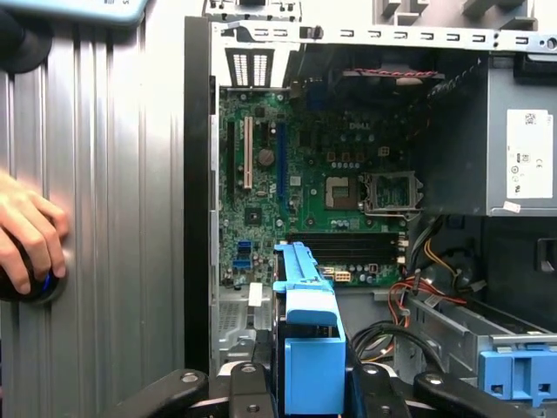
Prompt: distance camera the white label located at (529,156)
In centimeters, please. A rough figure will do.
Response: 30 cm.

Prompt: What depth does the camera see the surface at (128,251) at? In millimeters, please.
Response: 435 mm, roughly.

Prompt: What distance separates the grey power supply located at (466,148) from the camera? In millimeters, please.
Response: Depth: 328 mm.

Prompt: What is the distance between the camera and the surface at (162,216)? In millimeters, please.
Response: It's about 436 mm away.

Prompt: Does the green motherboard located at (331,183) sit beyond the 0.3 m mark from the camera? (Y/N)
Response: Y.

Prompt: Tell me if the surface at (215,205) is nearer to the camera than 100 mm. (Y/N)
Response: N.

